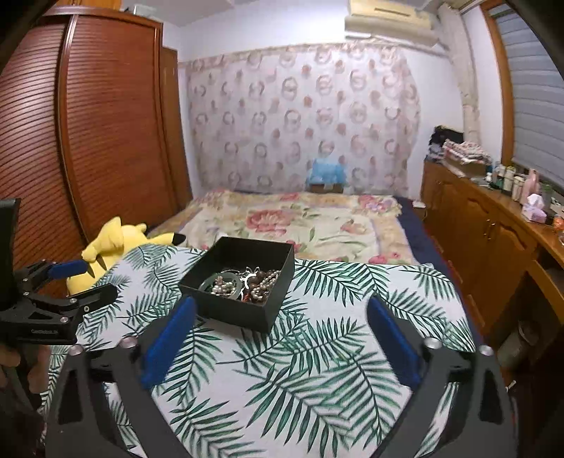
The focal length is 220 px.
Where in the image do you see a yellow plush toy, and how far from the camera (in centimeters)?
(116, 242), 60.6 centimeters

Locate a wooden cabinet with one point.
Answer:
[494,225]

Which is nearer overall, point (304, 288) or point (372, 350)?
point (372, 350)

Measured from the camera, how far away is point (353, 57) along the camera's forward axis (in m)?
1.395

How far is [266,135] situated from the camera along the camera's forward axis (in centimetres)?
194.5

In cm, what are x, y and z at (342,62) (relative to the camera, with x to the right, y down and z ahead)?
(56.3, -160.2, 144.9)

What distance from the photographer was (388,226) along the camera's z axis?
1.048 metres

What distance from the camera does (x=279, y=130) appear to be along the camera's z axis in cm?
190.6

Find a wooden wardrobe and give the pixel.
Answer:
(105,123)

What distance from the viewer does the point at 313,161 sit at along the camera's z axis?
6.578 feet

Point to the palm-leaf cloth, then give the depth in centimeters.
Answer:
[310,380], 19.6 centimeters

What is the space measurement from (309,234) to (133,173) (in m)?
1.024

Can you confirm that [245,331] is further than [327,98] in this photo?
No

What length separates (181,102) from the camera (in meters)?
1.872

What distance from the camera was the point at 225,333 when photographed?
0.848 feet

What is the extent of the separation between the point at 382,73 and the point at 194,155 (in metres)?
2.135

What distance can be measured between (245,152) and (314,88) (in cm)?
94.2

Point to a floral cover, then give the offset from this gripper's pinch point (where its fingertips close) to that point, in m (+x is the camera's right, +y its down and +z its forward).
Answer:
(296, 221), offset (0.082, -0.122, 1.028)

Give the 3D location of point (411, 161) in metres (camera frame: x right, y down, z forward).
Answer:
(1.279, -0.752, 1.757)

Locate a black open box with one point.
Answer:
(239, 311)

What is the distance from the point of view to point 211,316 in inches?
10.92

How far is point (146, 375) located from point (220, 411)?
0.553 ft
